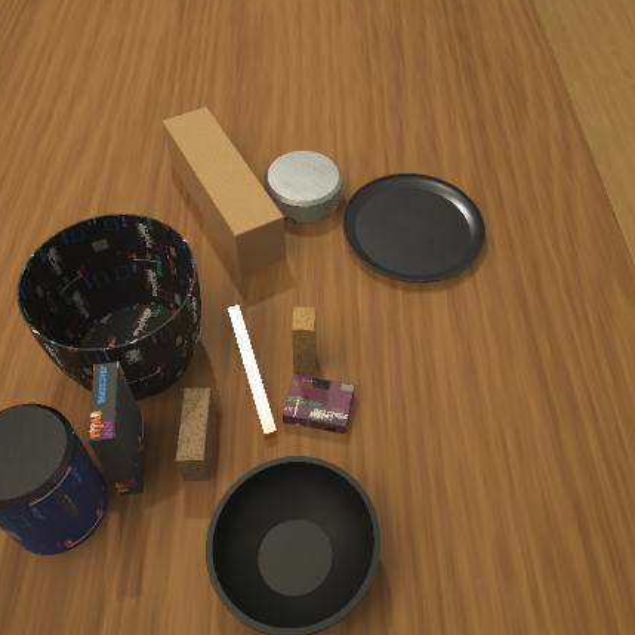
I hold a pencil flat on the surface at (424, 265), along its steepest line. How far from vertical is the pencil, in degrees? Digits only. 90
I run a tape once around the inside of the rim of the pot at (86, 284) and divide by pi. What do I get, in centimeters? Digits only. 13.4
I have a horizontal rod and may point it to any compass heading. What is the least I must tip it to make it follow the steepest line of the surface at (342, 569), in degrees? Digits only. 38
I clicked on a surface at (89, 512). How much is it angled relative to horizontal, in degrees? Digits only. 90
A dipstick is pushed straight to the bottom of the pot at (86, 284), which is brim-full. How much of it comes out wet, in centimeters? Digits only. 11.2
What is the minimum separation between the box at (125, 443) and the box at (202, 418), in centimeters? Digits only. 3.2
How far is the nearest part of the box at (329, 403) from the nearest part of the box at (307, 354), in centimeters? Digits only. 0.7
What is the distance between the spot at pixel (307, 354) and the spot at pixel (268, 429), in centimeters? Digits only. 7.2
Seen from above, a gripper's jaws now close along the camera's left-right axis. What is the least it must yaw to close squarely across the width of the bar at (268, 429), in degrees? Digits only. 18
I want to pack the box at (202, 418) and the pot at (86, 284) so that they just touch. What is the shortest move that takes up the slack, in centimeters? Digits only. 2.1
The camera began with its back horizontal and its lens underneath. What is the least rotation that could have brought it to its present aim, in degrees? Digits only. 34
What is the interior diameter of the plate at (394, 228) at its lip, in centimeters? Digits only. 15.1
